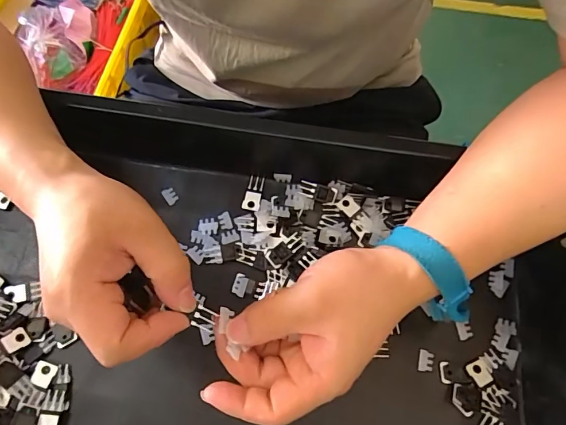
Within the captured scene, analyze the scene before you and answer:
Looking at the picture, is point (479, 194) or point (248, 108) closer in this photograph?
point (479, 194)

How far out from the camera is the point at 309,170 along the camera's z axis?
38.9 cm

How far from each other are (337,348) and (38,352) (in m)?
0.25

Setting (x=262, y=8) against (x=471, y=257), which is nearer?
(x=471, y=257)

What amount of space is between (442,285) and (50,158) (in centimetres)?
25.0

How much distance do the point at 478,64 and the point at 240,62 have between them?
1309 mm

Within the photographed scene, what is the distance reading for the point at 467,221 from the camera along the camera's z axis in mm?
264

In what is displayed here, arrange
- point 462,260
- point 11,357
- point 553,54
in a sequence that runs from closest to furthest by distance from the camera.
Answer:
point 462,260 → point 11,357 → point 553,54

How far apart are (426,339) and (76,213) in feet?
0.92

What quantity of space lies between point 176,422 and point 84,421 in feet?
0.23

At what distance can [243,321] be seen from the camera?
257 millimetres

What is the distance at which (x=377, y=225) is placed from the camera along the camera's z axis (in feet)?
1.22

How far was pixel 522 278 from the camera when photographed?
36.4 cm

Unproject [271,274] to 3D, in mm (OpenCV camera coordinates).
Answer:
(-10, 52, 354)

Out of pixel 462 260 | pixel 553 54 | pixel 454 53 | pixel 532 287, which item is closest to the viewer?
pixel 462 260

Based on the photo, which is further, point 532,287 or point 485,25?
point 485,25

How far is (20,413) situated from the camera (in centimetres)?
29.9

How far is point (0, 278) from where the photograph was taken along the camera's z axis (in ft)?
1.13

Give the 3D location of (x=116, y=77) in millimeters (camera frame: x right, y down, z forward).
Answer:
(-446, -361, 1106)

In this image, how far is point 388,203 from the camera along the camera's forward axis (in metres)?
0.39

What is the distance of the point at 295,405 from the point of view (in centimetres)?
23.8

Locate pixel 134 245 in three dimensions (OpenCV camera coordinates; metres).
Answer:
(-0.083, 0.018, 0.228)

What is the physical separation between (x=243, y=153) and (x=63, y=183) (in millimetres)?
193
